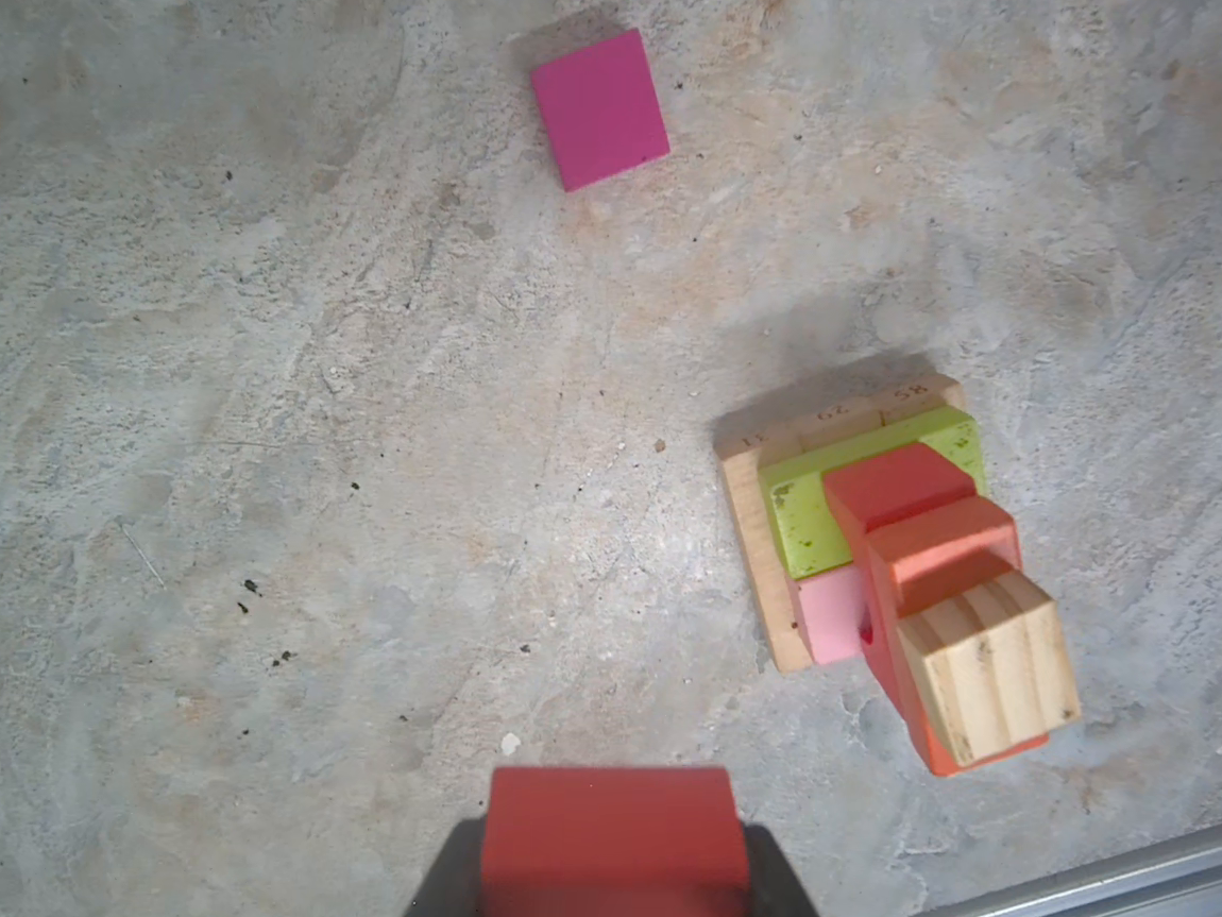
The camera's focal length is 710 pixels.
Operator: compared to the red block seen at (614, 849), is the magenta cube seen at (593, 88) closer to or farther from the camera?
[1] farther
[2] closer
Robot: 1
Operator: Based on the image, is the magenta cube seen at (593, 88) less than 0.04 m across?
[1] Yes
[2] No
Robot: 1
Operator: With the red block seen at (614, 849) as the reference, is the magenta cube seen at (593, 88) down or up on screen?
[1] up
[2] down
Robot: 1
